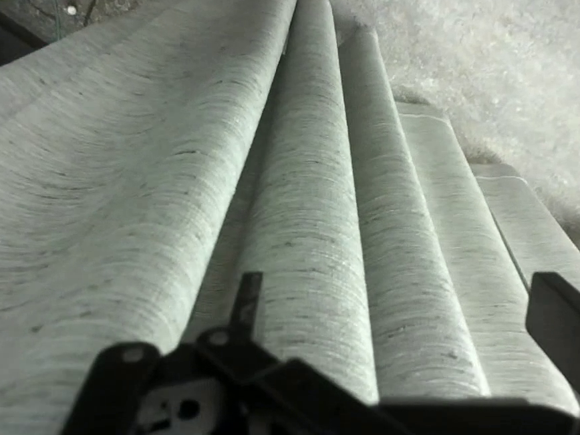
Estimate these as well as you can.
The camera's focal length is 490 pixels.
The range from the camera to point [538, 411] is 9.2 centimetres.
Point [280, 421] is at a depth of 8.8 centimetres.
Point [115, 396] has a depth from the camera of 9.5 centimetres.
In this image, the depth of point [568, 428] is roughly 8.6 centimetres.
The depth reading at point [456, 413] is 9.2 centimetres.
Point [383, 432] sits 7.6 centimetres from the camera.
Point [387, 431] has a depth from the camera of 7.7 centimetres.
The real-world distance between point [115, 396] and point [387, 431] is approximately 5.2 centimetres.
